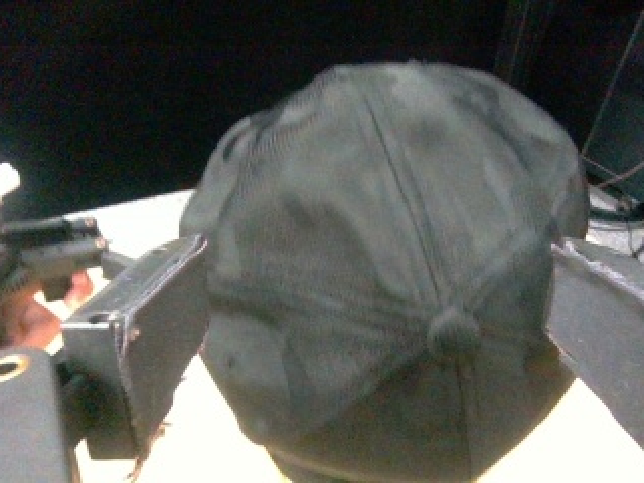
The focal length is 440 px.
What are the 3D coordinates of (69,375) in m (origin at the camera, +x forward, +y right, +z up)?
(0.067, -0.038, -0.020)

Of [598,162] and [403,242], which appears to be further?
[598,162]

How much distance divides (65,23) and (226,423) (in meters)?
0.89

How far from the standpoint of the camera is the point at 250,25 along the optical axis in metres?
1.01

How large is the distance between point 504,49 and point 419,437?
1.50 m

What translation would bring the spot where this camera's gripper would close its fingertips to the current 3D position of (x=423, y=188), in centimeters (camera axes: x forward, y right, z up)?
(0.4, 1.5, 2.1)

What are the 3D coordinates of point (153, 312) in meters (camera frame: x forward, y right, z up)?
(0.074, -0.028, -0.012)

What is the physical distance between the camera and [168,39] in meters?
0.96

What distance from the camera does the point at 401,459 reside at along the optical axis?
12.3 cm

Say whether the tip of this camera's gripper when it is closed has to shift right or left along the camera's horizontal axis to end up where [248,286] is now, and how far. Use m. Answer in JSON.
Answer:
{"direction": "left", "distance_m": 0.033}

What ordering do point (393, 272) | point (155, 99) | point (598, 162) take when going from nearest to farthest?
point (393, 272) → point (155, 99) → point (598, 162)

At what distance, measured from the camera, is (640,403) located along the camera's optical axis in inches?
2.69

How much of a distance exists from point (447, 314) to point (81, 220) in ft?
0.93

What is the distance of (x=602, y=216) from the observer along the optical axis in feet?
4.75

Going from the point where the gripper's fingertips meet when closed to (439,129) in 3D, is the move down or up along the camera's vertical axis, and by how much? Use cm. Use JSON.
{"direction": "up", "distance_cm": 3.8}

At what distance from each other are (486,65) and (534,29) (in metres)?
0.17

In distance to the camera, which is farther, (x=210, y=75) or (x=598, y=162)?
(x=598, y=162)

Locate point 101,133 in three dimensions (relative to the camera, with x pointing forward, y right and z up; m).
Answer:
(1.018, -0.507, 0.249)

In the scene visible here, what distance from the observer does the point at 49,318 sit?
12.40 inches

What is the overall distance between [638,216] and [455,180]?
170.8 centimetres

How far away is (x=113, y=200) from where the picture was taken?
1132mm

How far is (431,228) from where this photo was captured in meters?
0.11

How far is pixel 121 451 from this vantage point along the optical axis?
0.07m

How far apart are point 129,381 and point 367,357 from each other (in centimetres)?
6.4

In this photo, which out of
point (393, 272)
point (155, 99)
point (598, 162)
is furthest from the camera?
point (598, 162)

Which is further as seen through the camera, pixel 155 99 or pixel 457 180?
pixel 155 99

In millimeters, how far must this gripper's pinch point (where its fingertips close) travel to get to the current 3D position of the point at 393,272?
7
